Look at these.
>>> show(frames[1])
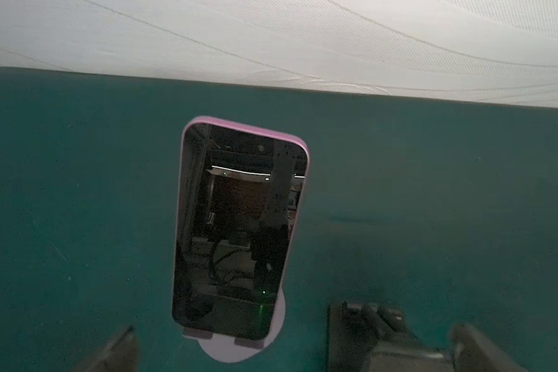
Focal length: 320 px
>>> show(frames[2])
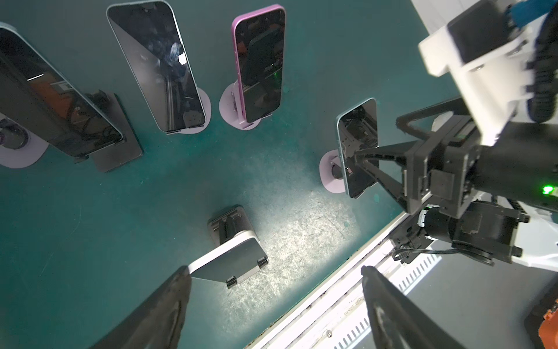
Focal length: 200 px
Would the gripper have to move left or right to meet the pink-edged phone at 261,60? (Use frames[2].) Left
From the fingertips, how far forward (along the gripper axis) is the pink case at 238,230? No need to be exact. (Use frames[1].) 10 cm
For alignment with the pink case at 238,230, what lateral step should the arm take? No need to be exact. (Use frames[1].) Left 3 cm
